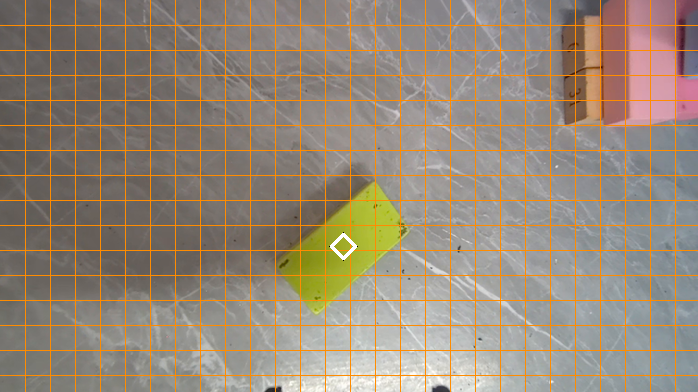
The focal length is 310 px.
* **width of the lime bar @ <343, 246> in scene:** 3.0 centimetres
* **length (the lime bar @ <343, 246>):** 6.0 centimetres
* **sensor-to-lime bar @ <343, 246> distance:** 14.9 centimetres
